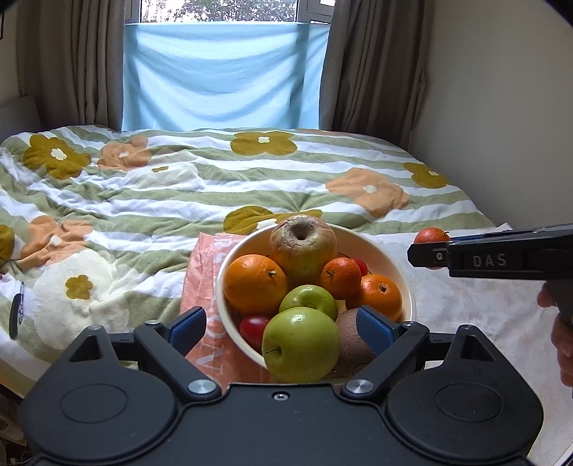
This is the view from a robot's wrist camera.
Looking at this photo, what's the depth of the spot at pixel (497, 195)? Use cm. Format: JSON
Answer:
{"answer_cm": 83}
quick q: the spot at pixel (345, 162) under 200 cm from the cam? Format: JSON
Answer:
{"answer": true}
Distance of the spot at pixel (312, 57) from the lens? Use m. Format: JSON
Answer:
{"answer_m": 1.20}
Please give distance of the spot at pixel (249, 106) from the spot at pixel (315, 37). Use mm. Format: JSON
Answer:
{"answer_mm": 564}
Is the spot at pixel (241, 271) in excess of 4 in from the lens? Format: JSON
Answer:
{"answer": true}
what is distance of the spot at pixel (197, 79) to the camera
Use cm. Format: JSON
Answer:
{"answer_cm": 117}
